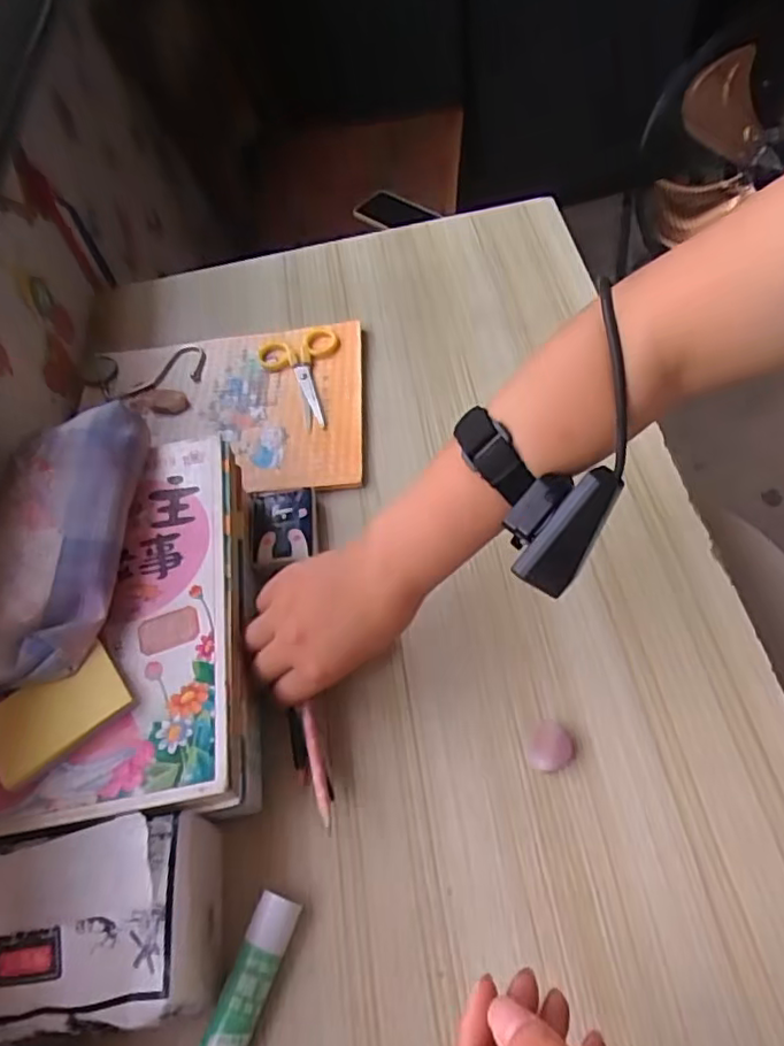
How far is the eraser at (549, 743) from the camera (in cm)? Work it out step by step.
Opposite edges: (551, 720), (551, 773)
Real size across the line of sight ≈ 3.3 cm
Apparent size = 773 − 720 = 53 px
Focal length ≈ 670 px
Distance from the camera = focal length × real size / apparent size = 670 × 3.3 / 53 = 41.7 cm
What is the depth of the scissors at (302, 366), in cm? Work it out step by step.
Opposite edges: (322, 326), (322, 428)
Real size across the line of sight ≈ 9.1 cm
Apparent size = 428 − 326 = 102 px
Distance from the camera = focal length × real size / apparent size = 670 × 9.1 / 102 = 59.8 cm
